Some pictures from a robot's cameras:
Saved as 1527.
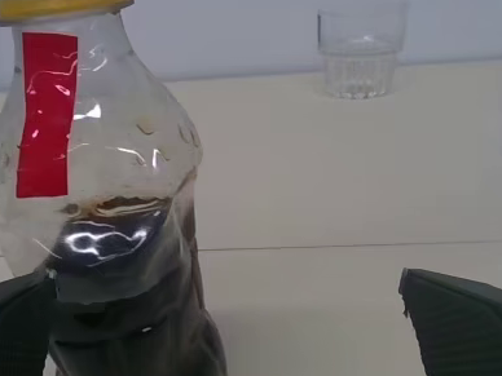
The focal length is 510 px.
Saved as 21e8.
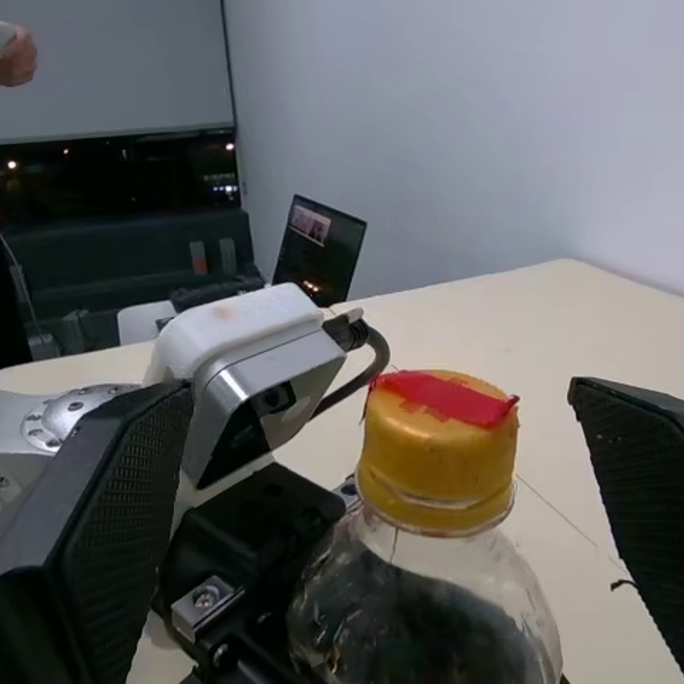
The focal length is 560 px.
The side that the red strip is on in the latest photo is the right.
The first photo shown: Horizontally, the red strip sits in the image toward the left.
